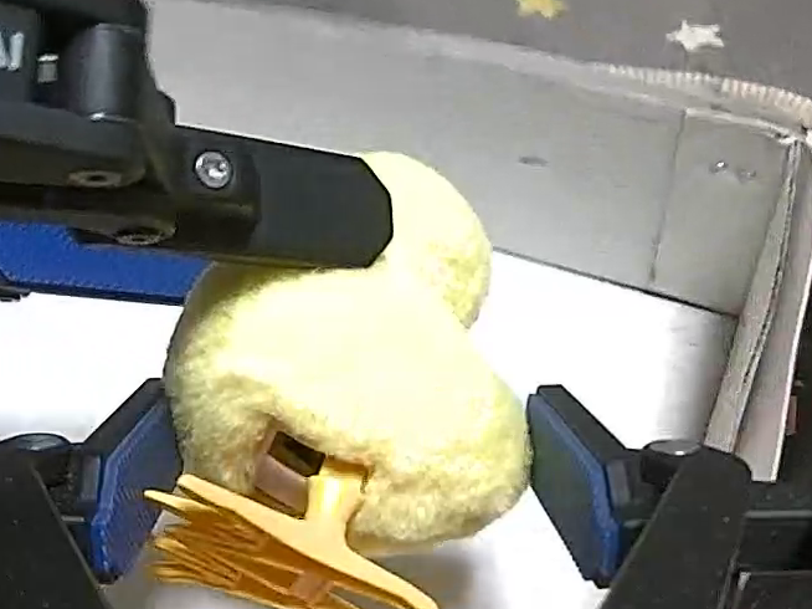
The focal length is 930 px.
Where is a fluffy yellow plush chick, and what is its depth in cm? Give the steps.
Position in the image: (370, 369)
Edge pixels: (170, 397), (468, 336)
Size in pixels = √((468 - 170)² + (397 - 336)²) = 304 px
True size ≈ 4.4 cm
Depth = focal length · true size / size in pixels = 930 · 4.4 / 304 = 13.5 cm
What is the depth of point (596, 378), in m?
0.245
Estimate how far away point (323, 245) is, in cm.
12.7
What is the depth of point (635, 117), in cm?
23.4
